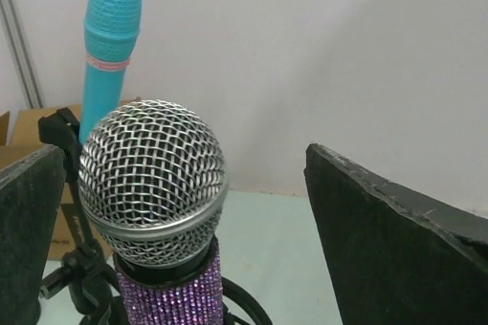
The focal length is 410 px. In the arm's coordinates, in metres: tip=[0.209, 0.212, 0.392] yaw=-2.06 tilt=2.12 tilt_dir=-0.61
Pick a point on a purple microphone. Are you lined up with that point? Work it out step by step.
Purple microphone: pixel (154, 172)
Where the gripper would land if lowered straight down: (183, 153)
Offset right in the picture ≈ -0.007 m
Offset up in the picture ≈ -0.025 m
Picture right, in the arm's axes = (cos(yaw), sin(yaw)) = (cos(-2.06), sin(-2.06)) = (-0.470, -0.883)
Picture up, in the arm's axes = (-sin(yaw), cos(yaw)) = (0.883, -0.470)
Move = offset right × picture right + offset up × picture up = -0.007 × (-0.470, -0.883) + (-0.025) × (0.883, -0.470) = (-0.019, 0.018) m
Target = tip + move = (0.209, 0.212) + (-0.019, 0.018) = (0.190, 0.230) m
Length of the move = √((-0.019)² + 0.018²) = 0.026 m
Lined up (within 0.02 m)? 0.026 ≥ 0.02, so no
